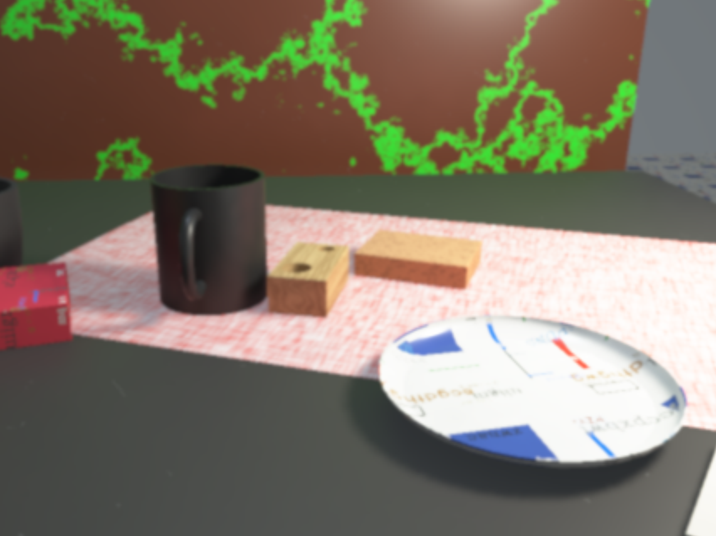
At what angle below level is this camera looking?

Around 20 deg

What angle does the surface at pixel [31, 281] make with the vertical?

Around 90 deg

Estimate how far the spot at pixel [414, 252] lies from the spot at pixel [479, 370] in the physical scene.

Around 185 millimeters

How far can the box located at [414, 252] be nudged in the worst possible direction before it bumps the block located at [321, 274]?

Around 9 millimeters

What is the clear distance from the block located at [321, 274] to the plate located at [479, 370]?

Around 81 millimeters

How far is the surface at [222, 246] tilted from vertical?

Around 0 deg

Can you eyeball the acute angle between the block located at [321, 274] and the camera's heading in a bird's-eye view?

Around 10 deg

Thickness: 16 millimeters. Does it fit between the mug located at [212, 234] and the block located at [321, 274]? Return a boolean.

False

